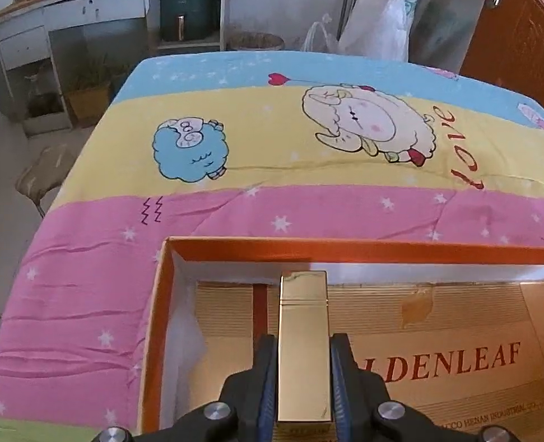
So how far is the point at (x=96, y=203) from the point at (x=403, y=229), in cm? Format: JSON
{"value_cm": 18.2}
From the camera, how far is the point at (x=256, y=79), in cm? Format: JSON
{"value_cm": 29.8}
Say the depth of the point at (x=96, y=203). In cm, please. Format: JSON
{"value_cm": 19.0}
Which sits further from the lens, the point at (x=257, y=417) or the point at (x=403, y=229)? Format: JSON
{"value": "point at (x=403, y=229)"}
